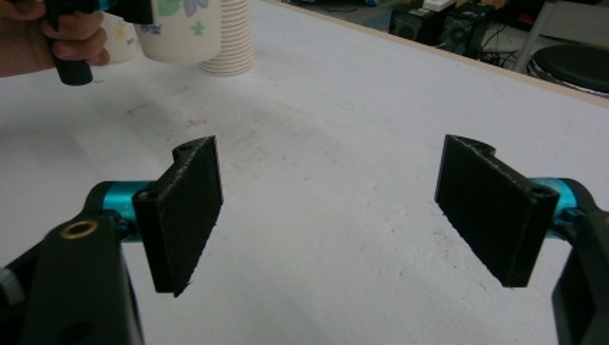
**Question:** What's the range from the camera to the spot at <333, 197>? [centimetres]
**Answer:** 24.3

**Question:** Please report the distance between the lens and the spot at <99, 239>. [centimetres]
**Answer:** 6.1

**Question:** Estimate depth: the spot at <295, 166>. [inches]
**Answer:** 10.6

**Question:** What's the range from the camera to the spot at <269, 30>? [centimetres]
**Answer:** 50.0

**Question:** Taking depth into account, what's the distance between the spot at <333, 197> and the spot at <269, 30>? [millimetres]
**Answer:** 364

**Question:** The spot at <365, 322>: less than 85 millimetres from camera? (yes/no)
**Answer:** no

